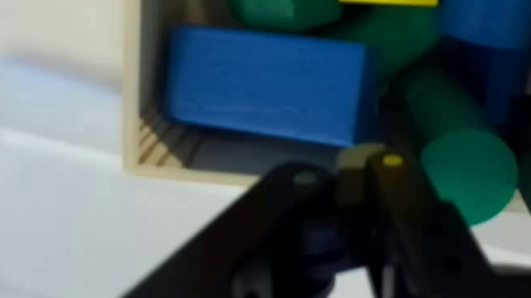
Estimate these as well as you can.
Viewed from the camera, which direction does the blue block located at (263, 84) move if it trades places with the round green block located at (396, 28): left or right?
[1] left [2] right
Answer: [2]
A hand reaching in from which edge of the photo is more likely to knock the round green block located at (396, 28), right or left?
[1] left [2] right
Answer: [2]
